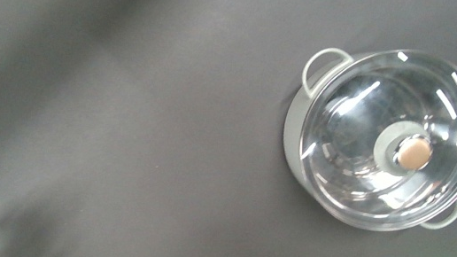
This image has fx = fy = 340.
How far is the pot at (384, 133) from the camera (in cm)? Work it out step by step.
Real size ≈ 22.9 cm
Opposite edges: (382, 230), (386, 52)
Apparent size = √((386 − 382)² + (230 − 52)²) = 178 px
Depth = focal length × real size ÷ apparent size = 340 × 22.9 ÷ 178 = 43.7 cm
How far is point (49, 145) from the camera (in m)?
0.598
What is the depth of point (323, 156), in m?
0.548
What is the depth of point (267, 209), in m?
0.610
